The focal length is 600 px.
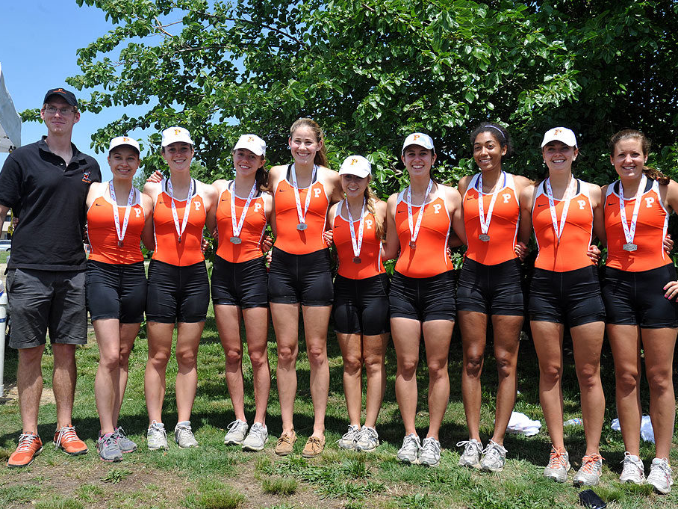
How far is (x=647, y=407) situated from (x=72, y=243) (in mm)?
5944

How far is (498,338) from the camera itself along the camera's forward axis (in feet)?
14.8

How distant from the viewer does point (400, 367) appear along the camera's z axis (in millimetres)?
4770

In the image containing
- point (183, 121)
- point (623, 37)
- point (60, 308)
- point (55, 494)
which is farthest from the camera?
point (183, 121)

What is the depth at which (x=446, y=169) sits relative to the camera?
6636 millimetres

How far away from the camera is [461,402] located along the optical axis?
6.48m

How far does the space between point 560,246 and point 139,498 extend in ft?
11.1

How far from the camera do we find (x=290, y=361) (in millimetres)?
4925

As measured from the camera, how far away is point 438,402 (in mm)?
4658

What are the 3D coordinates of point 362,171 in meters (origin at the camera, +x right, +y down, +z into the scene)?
(0.18, -0.64, 4.66)

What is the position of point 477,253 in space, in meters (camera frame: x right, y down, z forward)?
(1.05, -0.01, 4.54)

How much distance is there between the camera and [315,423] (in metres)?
4.94

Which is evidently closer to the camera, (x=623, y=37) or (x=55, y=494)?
(x=55, y=494)

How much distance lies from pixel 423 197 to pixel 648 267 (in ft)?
5.50

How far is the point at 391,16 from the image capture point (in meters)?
6.13

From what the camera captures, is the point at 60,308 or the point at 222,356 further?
the point at 222,356

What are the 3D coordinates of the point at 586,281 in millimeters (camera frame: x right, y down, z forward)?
(1770, 192, 4284)

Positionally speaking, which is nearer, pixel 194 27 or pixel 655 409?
pixel 655 409

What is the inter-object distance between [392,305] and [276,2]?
758 centimetres

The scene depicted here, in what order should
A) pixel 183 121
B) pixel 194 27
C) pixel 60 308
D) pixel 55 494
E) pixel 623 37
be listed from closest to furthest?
pixel 55 494
pixel 60 308
pixel 623 37
pixel 183 121
pixel 194 27

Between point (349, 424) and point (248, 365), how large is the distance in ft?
10.4

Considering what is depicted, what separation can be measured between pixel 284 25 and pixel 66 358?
770 cm

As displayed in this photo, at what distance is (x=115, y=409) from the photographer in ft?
16.4
